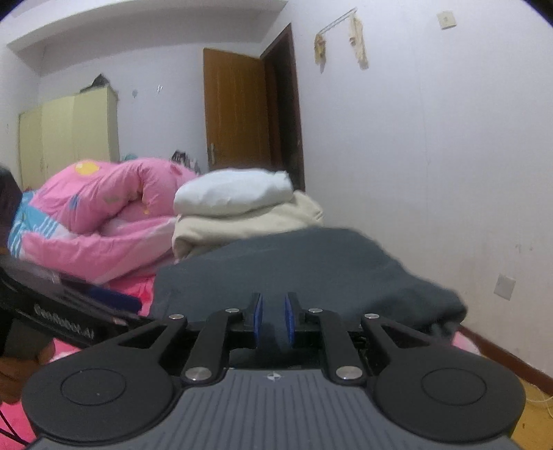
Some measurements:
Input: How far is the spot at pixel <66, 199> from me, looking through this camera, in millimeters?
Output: Somewhere near 613 mm.
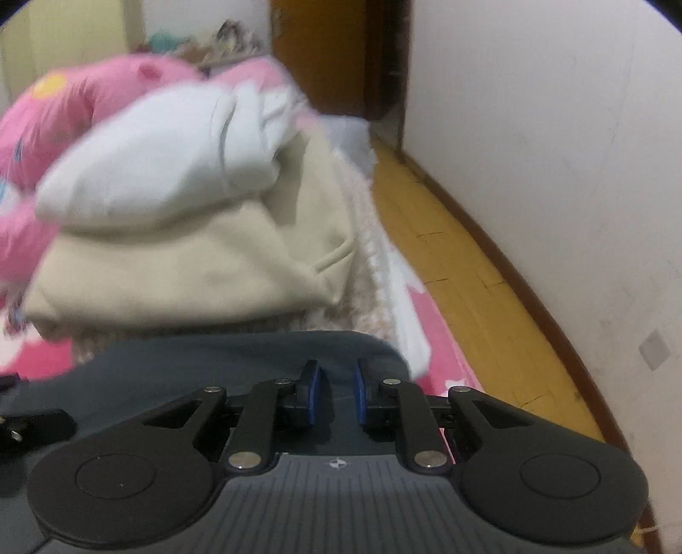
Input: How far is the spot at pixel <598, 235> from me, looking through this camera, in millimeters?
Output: Somewhere near 601 mm.
